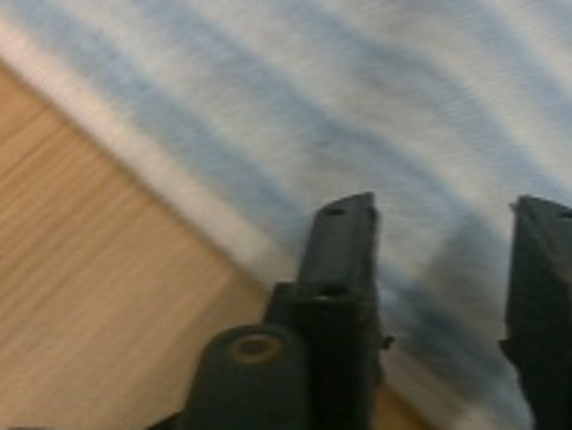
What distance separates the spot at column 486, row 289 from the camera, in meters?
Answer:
Roughly 0.121m
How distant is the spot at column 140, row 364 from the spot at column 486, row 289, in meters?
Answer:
Roughly 0.069m
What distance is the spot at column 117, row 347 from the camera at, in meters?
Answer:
Roughly 0.128m
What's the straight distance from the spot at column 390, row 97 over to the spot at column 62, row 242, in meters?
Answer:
Roughly 0.074m
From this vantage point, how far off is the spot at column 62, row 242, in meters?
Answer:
Roughly 0.136m
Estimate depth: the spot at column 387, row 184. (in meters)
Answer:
Roughly 0.130m
